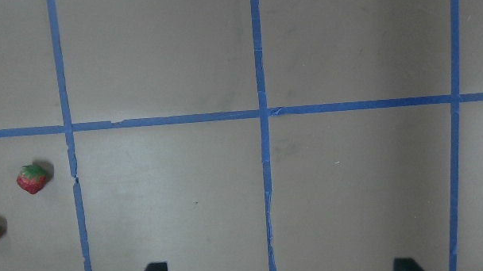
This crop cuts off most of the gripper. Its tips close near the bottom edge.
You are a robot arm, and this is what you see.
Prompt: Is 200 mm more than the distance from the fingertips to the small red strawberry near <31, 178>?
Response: no

